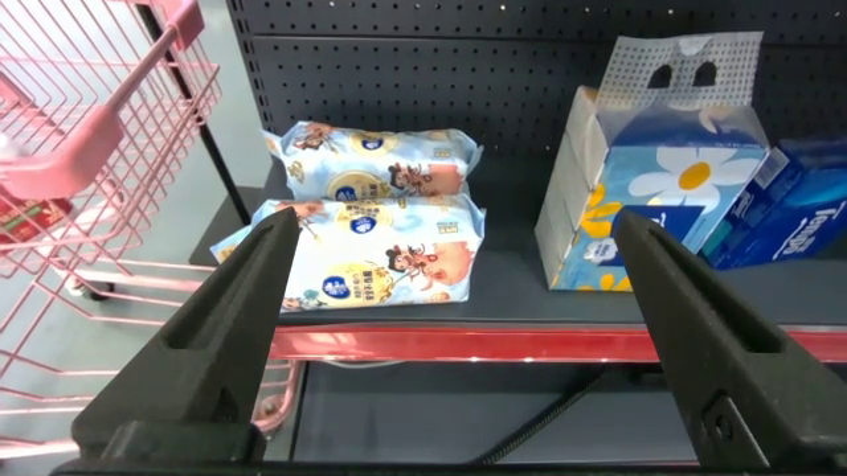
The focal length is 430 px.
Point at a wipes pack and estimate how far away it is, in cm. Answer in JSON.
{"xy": [387, 249], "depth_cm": 39.9}
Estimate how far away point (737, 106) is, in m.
0.374
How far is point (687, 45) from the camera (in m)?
0.342
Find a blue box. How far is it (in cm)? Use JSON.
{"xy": [784, 220], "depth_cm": 45.8}
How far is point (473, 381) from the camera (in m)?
0.838
